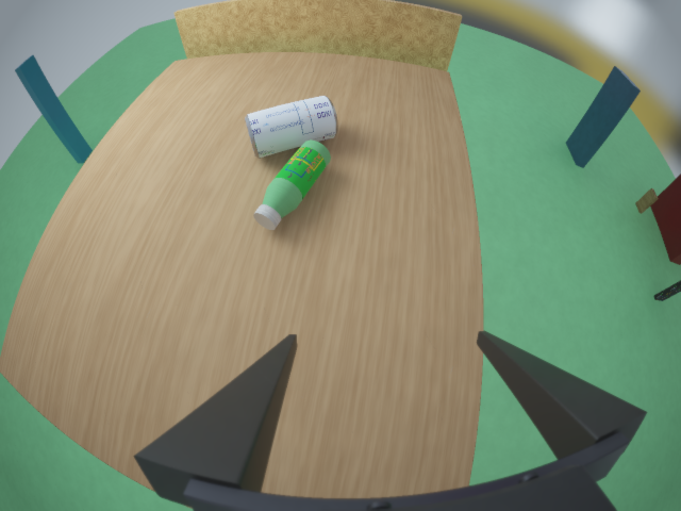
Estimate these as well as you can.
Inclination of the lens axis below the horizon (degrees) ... 63°
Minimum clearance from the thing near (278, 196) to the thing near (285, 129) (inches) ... 0.4 inches
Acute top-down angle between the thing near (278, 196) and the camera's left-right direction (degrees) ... 64°
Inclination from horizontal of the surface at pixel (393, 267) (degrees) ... 0°
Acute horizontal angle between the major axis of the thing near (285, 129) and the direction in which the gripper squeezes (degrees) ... 22°
